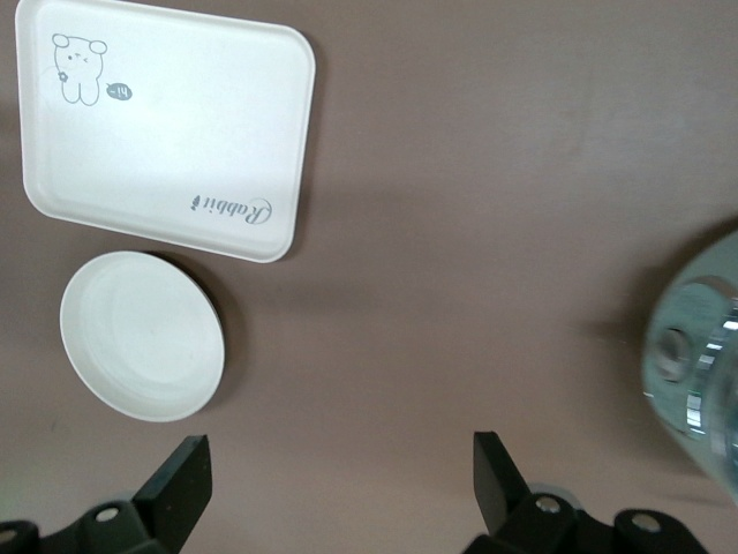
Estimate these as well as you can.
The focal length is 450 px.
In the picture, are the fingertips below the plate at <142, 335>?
yes
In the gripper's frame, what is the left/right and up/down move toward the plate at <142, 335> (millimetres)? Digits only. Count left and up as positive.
249, -45
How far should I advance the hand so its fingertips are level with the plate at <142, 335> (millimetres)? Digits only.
344
